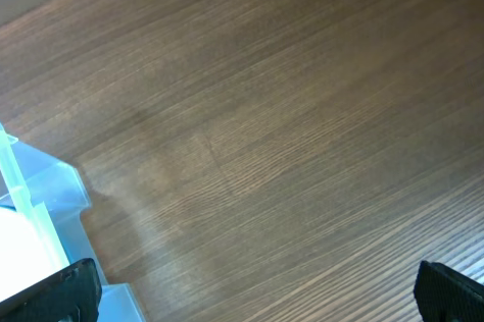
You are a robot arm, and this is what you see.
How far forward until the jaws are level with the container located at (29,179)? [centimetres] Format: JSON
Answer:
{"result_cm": 18.6}
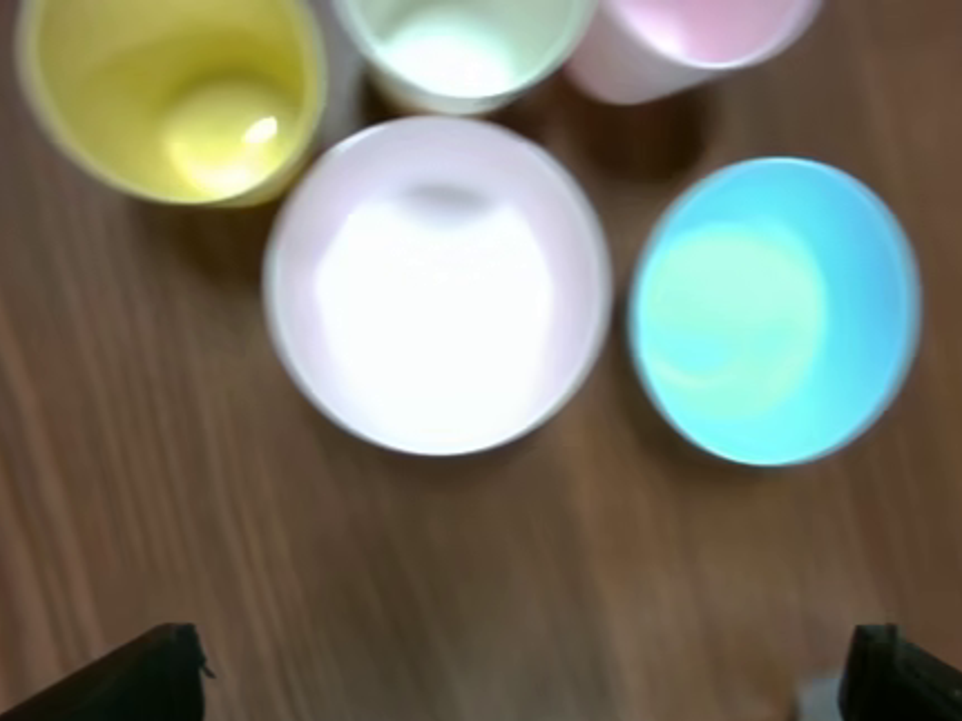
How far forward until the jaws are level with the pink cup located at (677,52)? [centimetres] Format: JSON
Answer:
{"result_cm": 18.5}
